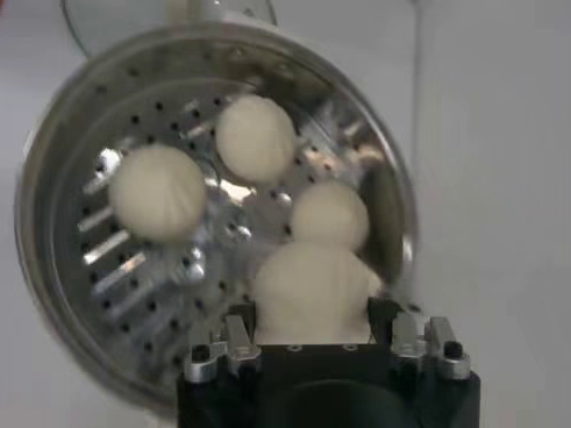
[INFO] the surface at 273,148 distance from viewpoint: 12.8 in
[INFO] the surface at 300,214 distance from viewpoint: 13.3 in
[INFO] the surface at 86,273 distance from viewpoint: 11.5 in
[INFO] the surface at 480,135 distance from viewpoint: 20.7 in
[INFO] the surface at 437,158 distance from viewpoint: 23.4 in
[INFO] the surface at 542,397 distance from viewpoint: 14.7 in
